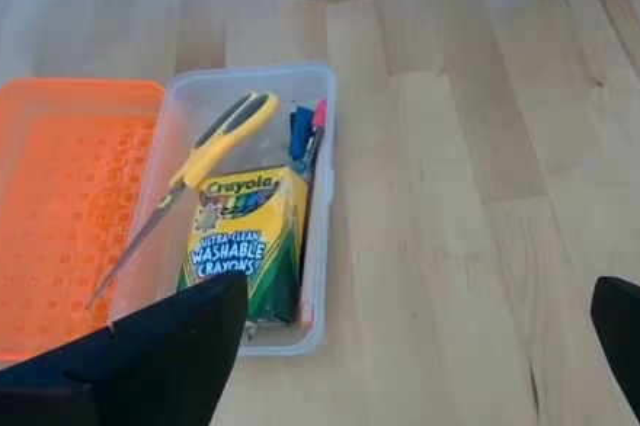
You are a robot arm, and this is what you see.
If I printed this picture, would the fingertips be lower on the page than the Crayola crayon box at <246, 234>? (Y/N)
Y
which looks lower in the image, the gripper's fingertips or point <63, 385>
point <63, 385>
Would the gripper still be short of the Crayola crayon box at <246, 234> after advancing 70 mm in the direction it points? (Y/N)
Y
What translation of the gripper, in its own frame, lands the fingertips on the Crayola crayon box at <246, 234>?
9.2 cm left, then 5.5 cm down, then 17.3 cm forward
